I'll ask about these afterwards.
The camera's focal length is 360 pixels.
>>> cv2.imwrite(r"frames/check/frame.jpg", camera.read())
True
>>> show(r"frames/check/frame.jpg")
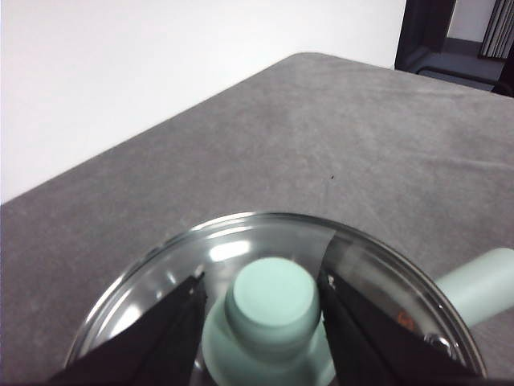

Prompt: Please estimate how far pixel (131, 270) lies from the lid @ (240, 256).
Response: 2.2 inches

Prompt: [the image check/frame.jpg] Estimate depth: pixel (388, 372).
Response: 2.7 inches

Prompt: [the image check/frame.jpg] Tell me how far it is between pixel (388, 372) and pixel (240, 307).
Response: 2.1 inches

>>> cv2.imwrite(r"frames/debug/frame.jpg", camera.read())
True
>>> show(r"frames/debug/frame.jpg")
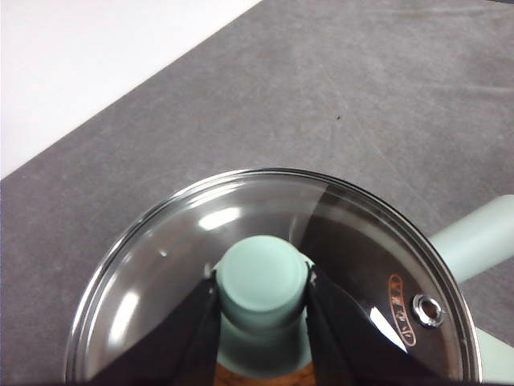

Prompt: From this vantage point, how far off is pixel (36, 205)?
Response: 15.8 inches

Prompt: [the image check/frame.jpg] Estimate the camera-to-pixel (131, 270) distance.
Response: 6.9 inches

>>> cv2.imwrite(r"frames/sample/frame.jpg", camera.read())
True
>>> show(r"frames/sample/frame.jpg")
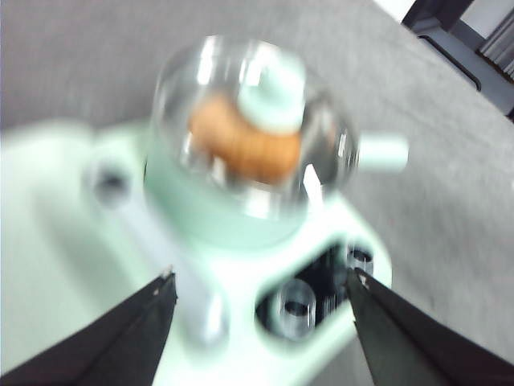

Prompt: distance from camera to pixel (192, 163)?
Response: 9.0 inches

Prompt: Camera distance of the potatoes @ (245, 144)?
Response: 10.4 inches

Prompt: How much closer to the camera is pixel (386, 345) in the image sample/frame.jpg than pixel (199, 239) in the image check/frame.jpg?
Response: 4.1 inches

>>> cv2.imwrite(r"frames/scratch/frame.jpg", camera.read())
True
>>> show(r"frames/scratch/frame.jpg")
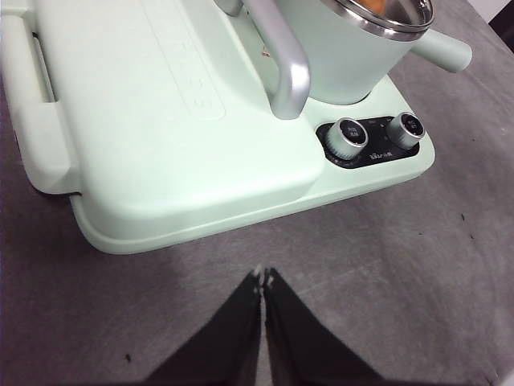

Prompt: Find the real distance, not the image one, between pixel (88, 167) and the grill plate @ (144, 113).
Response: 2.0 inches

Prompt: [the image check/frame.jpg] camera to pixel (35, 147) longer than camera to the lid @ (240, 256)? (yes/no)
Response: yes

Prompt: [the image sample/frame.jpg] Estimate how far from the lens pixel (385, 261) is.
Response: 13.8 inches

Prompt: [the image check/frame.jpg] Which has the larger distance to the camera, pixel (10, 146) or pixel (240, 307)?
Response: pixel (10, 146)

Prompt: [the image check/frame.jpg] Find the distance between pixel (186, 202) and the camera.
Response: 16.8 inches

